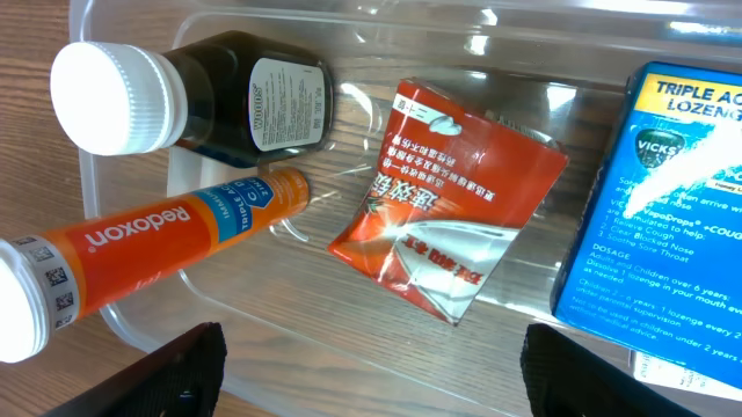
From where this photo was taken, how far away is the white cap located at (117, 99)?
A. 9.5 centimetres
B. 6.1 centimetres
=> A
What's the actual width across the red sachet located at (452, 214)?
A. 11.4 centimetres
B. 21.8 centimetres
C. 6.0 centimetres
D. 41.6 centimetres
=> C
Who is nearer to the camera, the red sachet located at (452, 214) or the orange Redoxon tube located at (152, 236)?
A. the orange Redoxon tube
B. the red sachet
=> A
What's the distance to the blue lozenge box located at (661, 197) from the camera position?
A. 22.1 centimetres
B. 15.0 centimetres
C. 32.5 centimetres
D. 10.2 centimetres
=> D
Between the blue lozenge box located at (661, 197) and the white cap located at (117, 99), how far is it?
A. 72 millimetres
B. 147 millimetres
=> B
